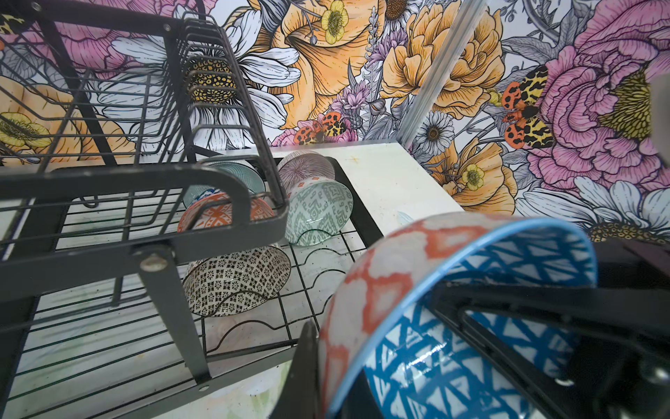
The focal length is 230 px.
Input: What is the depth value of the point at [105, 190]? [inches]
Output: Approximately 2.5 inches.
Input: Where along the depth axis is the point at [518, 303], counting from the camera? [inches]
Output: Approximately 3.8 inches.
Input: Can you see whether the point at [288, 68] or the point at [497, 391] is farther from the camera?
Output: The point at [288, 68].
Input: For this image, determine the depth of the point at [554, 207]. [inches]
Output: Approximately 19.4 inches.
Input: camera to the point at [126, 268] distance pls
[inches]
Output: Approximately 3.2 inches.
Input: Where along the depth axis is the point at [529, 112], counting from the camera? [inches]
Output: Approximately 19.8 inches.
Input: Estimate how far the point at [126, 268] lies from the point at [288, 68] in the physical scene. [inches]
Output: Approximately 18.8 inches.
